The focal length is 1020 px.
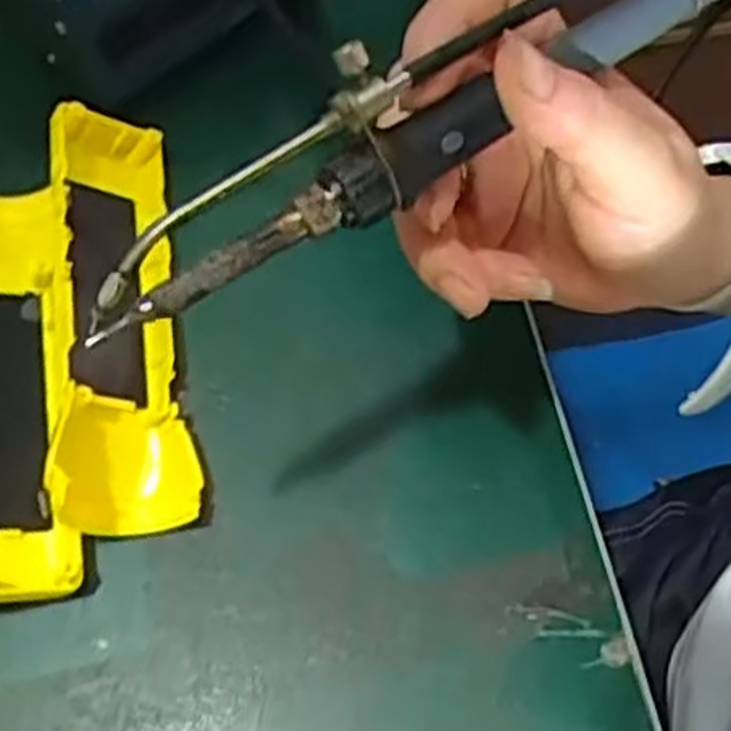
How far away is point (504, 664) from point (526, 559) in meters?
0.037

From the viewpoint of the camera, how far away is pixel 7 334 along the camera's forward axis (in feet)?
1.279

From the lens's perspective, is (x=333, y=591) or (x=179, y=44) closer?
(x=333, y=591)

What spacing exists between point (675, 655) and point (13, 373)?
0.295 m

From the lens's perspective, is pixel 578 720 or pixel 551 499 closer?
pixel 578 720

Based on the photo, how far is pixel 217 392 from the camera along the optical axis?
38.5 cm

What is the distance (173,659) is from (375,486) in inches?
3.62

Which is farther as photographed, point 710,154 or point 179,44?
point 179,44

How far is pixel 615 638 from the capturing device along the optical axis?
340 mm

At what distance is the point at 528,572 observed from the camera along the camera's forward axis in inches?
13.84

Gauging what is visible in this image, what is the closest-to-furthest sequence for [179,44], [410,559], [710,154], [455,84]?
[455,84] → [710,154] → [410,559] → [179,44]

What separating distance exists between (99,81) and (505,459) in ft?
0.723

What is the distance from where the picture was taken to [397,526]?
1.204 feet

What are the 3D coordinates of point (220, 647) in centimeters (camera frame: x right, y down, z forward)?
(-4.9, 9.6, 34.7)

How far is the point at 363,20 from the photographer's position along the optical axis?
46.4 cm

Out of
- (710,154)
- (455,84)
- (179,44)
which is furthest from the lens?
(179,44)

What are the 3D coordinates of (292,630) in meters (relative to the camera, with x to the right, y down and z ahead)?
(-0.025, 0.091, 0.349)

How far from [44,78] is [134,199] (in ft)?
0.217

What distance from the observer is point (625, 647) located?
0.338m

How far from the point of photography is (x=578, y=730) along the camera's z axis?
1.079 ft

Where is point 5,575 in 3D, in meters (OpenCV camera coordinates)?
(-0.121, 0.071, 0.350)

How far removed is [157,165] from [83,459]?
13.0 centimetres

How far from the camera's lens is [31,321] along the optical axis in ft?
1.298
